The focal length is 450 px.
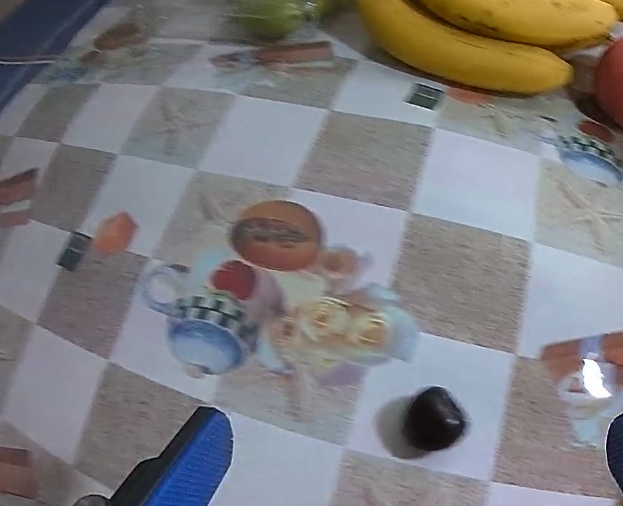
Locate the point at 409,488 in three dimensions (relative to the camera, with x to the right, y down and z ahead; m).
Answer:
(0.038, 0.101, 0.172)

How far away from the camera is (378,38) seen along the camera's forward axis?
282mm

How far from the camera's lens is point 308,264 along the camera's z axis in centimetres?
22.8

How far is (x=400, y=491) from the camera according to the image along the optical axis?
17.2 cm

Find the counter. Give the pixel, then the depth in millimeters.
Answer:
(482, 216), 224 millimeters

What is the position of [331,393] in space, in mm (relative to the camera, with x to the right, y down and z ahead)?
(7, 63, 197)

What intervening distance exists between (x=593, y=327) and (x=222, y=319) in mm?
185

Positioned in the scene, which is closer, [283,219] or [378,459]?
[378,459]

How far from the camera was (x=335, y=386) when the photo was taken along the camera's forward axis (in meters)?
0.20

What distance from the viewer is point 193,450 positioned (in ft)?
0.31

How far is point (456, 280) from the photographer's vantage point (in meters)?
0.21

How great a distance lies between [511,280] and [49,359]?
257 millimetres

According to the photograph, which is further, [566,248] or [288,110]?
[288,110]

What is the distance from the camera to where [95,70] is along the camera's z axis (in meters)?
0.34

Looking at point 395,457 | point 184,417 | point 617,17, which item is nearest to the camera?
point 395,457

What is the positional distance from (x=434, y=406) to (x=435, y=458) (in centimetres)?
2.9

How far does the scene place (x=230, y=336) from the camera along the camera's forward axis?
217 mm

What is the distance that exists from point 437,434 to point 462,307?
0.214 ft
